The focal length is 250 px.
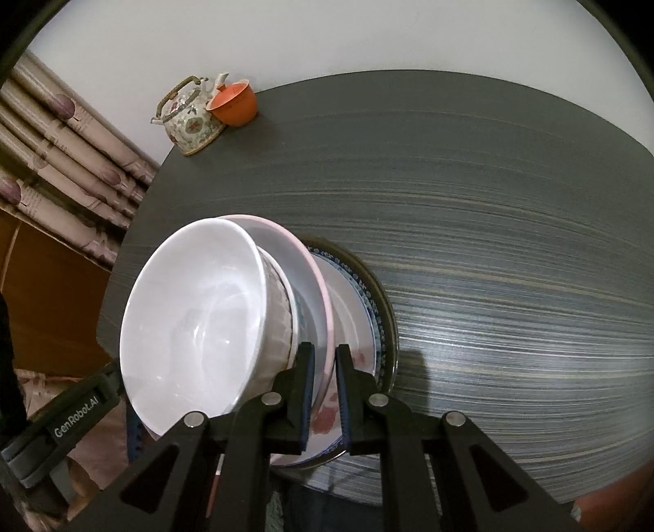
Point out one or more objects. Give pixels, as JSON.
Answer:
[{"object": "blue-rimmed floral plate", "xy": [360, 327]}]

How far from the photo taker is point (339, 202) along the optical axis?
0.243 m

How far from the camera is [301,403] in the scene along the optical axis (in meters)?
0.072

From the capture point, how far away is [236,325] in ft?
0.470

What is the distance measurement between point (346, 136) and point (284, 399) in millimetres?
300

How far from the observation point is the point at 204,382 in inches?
5.37

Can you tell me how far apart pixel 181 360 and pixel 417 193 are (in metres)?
0.239

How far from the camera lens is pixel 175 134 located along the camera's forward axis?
35.8 centimetres

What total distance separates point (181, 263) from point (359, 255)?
5.63 inches

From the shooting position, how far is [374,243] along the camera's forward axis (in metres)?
0.216

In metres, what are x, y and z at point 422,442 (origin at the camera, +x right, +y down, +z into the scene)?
(0.027, 0.043, 0.054)

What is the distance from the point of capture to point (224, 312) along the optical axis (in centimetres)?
14.7

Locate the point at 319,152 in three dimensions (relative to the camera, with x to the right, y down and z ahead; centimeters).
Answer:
(-0.1, -15.6, 27.9)

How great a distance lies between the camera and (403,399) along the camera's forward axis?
0.542 feet

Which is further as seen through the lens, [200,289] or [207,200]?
[207,200]

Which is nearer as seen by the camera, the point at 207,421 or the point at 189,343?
the point at 207,421

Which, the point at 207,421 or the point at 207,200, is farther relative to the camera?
the point at 207,200

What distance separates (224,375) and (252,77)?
1.783ft
